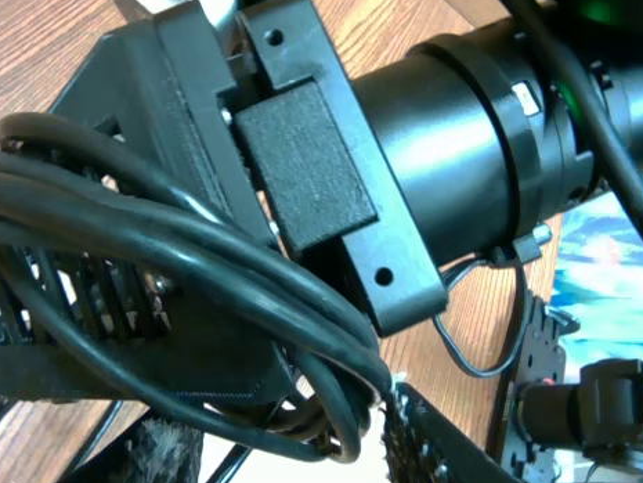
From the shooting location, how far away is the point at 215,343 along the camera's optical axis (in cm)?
6.7

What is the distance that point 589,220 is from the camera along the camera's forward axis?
3.261 ft

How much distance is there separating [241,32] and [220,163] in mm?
31

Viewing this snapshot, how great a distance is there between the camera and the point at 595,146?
10.2cm

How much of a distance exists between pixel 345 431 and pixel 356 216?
0.123ft

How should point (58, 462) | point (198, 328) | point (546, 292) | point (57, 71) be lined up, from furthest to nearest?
point (546, 292)
point (57, 71)
point (58, 462)
point (198, 328)

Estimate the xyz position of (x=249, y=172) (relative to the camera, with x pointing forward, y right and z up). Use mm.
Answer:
(76, -12, 12)

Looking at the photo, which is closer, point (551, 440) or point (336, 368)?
point (336, 368)

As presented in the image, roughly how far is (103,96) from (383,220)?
0.050 m

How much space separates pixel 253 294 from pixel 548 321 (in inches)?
22.98

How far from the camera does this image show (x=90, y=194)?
0.205 ft

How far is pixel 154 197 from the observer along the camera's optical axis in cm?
6.5

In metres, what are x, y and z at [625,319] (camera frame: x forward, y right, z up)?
(1.202, 0.795, -0.203)

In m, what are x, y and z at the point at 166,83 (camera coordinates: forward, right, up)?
(0.070, -0.024, 0.025)

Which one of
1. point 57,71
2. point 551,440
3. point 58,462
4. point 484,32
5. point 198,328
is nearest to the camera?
point 198,328

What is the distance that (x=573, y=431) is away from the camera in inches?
16.20

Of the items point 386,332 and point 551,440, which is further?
point 551,440

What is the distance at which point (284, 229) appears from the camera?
73 mm

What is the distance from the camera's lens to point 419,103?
0.333 feet

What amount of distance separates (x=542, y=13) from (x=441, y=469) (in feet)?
0.329

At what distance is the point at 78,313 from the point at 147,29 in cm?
4.9

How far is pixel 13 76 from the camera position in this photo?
1.212 feet

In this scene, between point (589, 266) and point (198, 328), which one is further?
point (589, 266)
